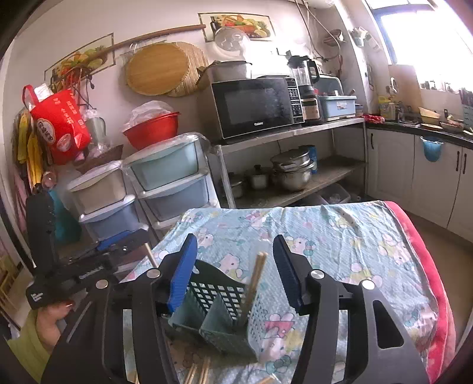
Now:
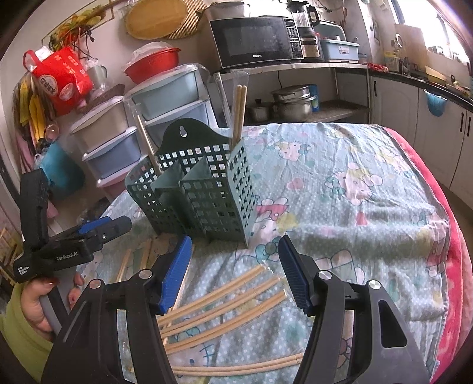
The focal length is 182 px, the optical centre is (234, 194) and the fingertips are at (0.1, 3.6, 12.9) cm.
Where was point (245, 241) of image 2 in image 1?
[256, 357]
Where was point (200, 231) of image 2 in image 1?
[214, 348]
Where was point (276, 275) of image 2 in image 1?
[283, 382]
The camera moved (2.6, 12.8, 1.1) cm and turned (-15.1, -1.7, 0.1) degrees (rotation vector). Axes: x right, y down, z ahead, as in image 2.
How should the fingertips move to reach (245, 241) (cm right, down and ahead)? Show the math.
Match in image 1: (256, 357)
Lens distortion: too large to triangulate
Depth by eye ≈ 22.9 cm
Right of the camera ≈ 1.4 cm
Down from the camera ≈ 6.1 cm
From the fingertips = (right, down, depth) - fingertips = (1.4, 6.1, 22.9) - (0.1, 3.6, 12.9) = (1.3, 2.5, 10.0) cm
Would closing now pinch that exact spot? no
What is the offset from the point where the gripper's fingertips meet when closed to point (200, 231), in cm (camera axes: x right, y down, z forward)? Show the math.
Match in image 1: (214, 348)
Lens distortion: too large to triangulate
Depth by eye ≈ 25.6 cm
Right of the camera ≈ -4.9 cm
Down from the camera ≈ 5.4 cm
From the fingertips = (right, down, depth) - fingertips = (-4.9, 5.4, 25.6) - (0.1, 3.6, 12.9) = (-5.0, 1.8, 12.7) cm
Would closing now pinch that exact spot? no
